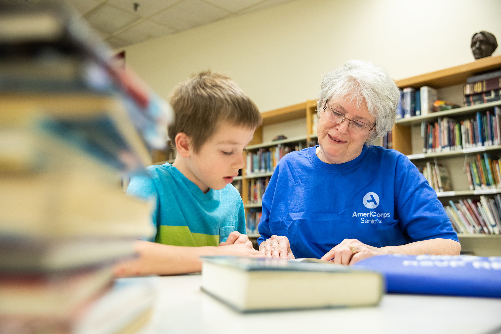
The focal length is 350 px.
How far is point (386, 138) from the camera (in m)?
3.545
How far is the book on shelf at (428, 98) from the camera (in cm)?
336.1
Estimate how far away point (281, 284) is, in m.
0.422
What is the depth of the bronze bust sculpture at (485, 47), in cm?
316.0
